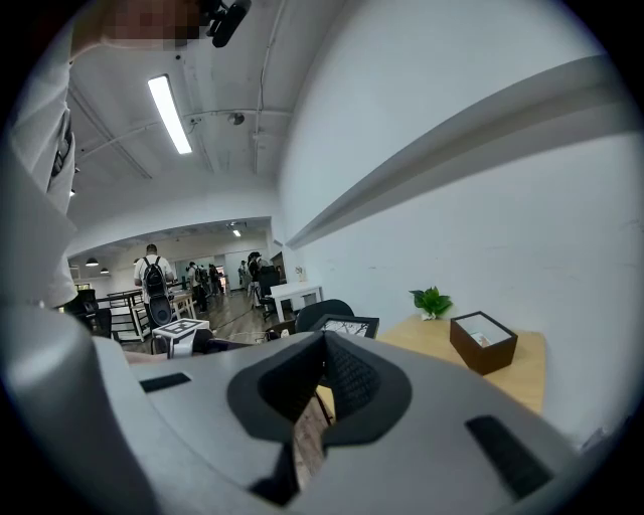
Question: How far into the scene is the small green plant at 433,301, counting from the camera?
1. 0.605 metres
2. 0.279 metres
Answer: 1. 0.605 metres

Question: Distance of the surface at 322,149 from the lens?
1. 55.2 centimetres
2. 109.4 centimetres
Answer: 2. 109.4 centimetres

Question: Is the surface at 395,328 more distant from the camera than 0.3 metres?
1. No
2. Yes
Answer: 2. Yes

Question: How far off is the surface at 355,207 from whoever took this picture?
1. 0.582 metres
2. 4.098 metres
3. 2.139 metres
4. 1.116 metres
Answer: 4. 1.116 metres

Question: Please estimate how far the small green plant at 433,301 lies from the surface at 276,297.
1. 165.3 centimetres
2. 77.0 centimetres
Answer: 1. 165.3 centimetres

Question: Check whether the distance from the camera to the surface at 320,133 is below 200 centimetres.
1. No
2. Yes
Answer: 2. Yes

